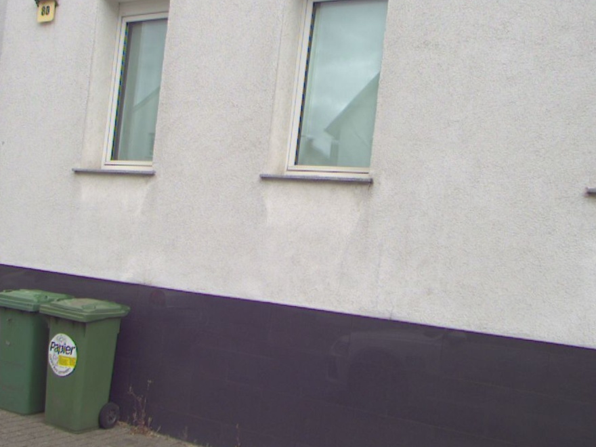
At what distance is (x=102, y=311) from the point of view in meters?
4.97

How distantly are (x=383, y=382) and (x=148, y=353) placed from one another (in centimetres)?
189

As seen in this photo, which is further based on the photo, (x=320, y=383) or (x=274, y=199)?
(x=274, y=199)

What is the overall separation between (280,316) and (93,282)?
1.75 meters

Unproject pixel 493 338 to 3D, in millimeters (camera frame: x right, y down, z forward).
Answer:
(1144, 660, 3991)

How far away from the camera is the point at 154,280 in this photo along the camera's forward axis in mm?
5126

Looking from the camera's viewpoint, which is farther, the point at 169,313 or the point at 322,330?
the point at 169,313

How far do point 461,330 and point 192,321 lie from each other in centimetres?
196

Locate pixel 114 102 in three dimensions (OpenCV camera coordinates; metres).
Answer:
(-1.63, -1.02, 5.88)

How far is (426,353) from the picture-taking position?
413cm

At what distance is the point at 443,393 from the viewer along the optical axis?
13.3 feet

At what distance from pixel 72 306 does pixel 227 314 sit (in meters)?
1.16

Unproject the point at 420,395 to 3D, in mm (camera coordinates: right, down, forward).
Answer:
(754, 1027, 4124)

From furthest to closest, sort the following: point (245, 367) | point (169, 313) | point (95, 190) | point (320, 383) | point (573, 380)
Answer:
1. point (95, 190)
2. point (169, 313)
3. point (245, 367)
4. point (320, 383)
5. point (573, 380)

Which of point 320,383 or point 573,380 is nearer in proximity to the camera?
point 573,380

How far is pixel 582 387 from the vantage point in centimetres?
375

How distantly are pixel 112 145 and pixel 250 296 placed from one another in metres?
2.07

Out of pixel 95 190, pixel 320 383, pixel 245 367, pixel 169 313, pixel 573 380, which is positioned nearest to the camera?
pixel 573 380

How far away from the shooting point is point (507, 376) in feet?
12.8

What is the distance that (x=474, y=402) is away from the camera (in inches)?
156

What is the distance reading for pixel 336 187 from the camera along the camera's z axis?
455cm

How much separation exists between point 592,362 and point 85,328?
3264 mm

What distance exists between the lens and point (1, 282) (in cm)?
587
